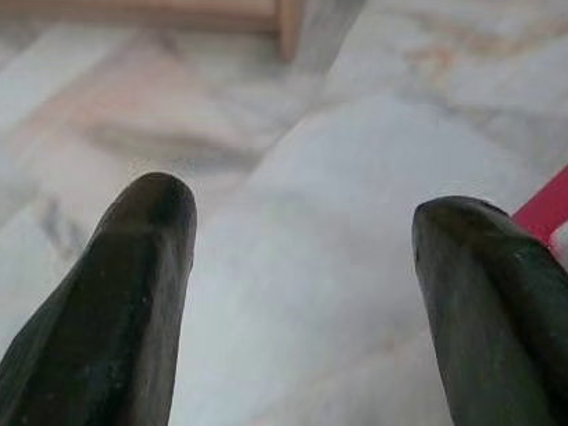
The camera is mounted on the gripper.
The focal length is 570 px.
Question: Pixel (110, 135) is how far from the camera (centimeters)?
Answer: ~77.8 cm.

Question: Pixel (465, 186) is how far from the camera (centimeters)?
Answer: ~72.9 cm.

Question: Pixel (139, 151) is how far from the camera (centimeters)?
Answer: ~76.4 cm.

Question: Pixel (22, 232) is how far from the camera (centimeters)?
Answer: ~71.3 cm.

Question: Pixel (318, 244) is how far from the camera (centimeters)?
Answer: ~68.8 cm.

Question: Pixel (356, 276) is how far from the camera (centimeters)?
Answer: ~66.6 cm.

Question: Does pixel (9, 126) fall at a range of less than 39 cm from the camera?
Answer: No.

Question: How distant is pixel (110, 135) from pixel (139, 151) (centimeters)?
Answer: ~5.4 cm.

